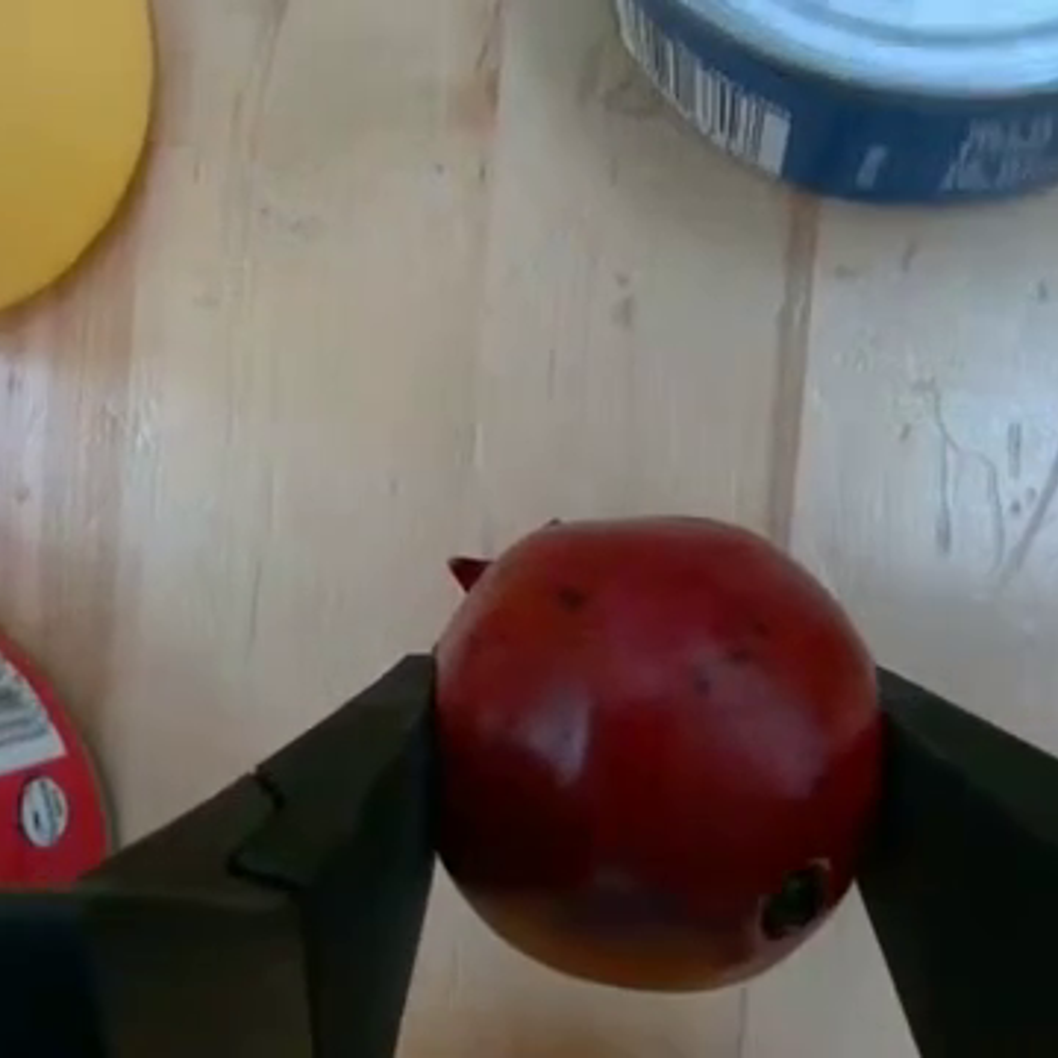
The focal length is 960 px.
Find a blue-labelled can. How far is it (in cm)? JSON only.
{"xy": [889, 101], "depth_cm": 9.4}
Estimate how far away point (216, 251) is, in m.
0.138
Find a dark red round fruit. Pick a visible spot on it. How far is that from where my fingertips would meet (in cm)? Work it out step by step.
Where the fingertips would meet: at (640, 698), depth ≈ 10.9 cm
Dark red round fruit: at (653, 692), depth ≈ 7.9 cm
Forward = object depth − fingertip depth = 7.9 − 10.9 = -3.0 cm
Right of the fingertips ≈ -0.2 cm
Down from the fingertips ≈ -0.6 cm
Straight-line distance = √(forward² + right² + down²) = √((-3.0)² + (-0.2)² + (-0.6)²) = 3.1 cm
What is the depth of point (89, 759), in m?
0.136
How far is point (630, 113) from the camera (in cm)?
12.7
